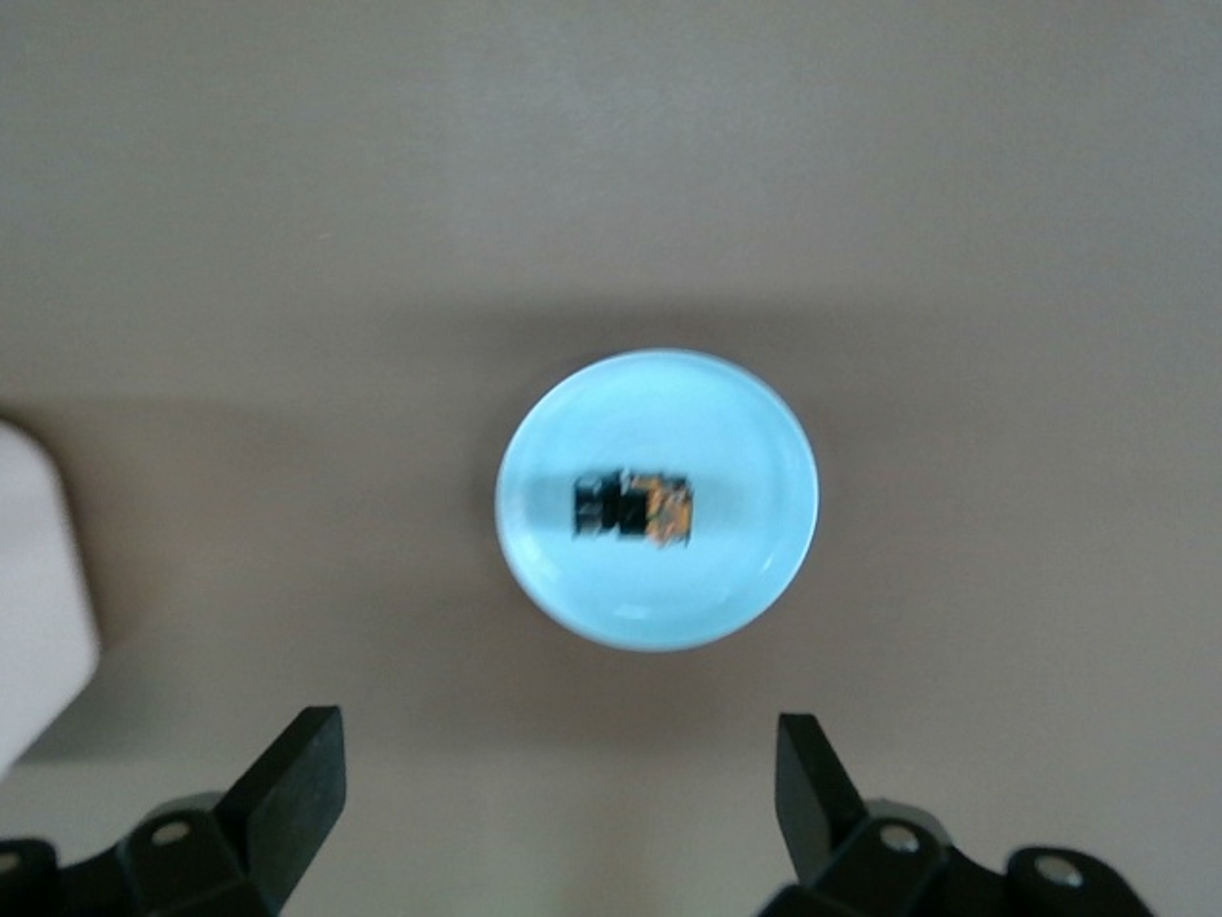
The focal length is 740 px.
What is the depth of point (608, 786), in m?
0.512
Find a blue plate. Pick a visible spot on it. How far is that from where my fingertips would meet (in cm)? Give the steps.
Where the fingertips would meet: pixel (567, 730), depth ≈ 16.4 cm
Blue plate: pixel (655, 411), depth ≈ 42.4 cm
Forward = object depth - fingertip depth = 42.4 - 16.4 = 26.0 cm
Right of the fingertips ≈ 3.4 cm
Down from the fingertips ≈ -8.8 cm
Straight-line distance = √(forward² + right² + down²) = √(26.0² + 3.4² + (-8.8)²) = 27.7 cm
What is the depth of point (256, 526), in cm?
45.2
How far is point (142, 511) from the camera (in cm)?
44.9
